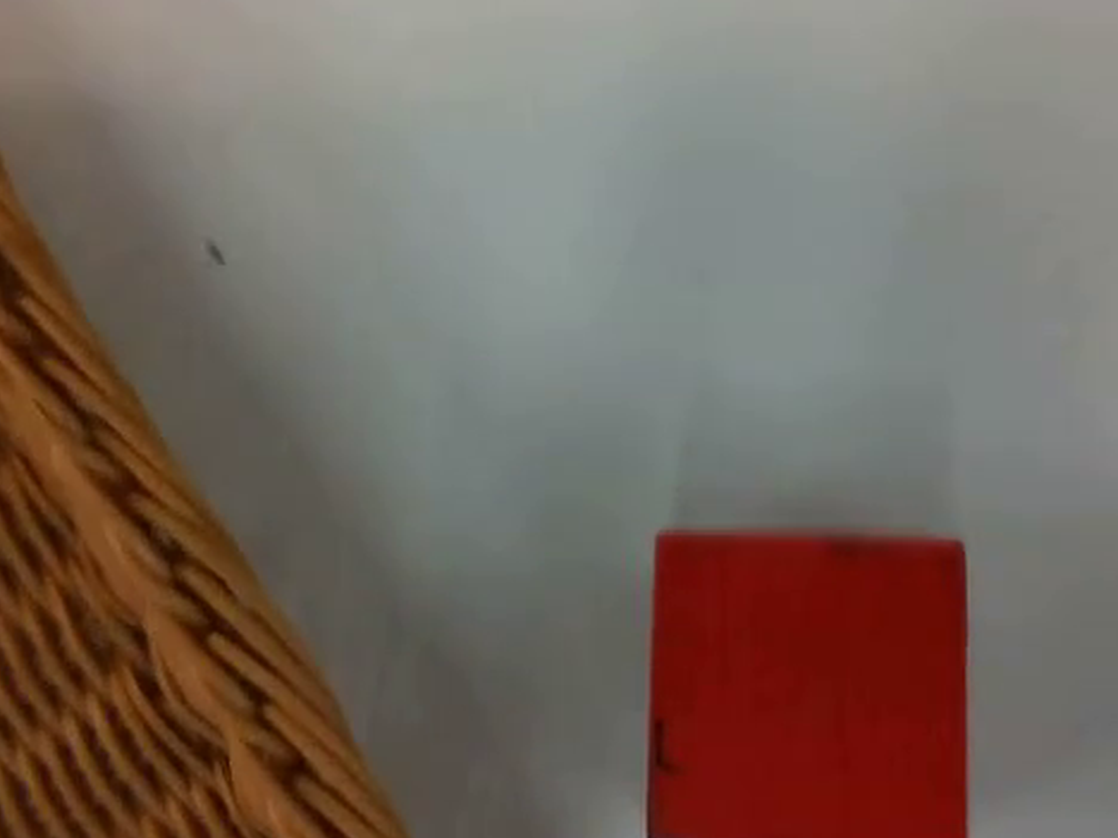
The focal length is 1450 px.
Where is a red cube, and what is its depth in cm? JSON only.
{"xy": [808, 652], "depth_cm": 21.9}
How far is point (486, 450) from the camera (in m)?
0.28
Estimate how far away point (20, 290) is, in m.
0.22
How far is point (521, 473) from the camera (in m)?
0.28
